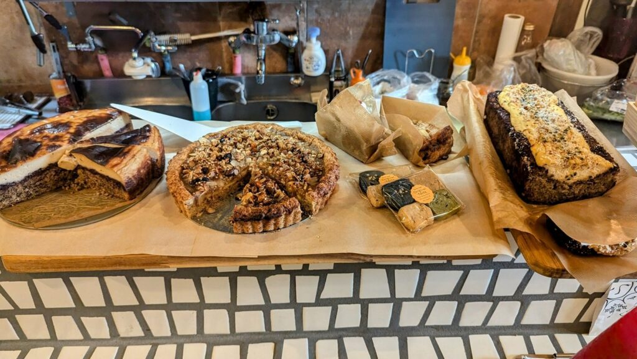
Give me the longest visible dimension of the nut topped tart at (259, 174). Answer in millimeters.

256 mm.

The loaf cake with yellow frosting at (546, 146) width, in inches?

5.2 in.

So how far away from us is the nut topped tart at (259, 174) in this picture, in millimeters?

811 mm.

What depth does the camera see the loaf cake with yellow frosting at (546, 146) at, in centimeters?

76.6 cm.

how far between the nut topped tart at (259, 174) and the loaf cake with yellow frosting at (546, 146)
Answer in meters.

0.416 m.

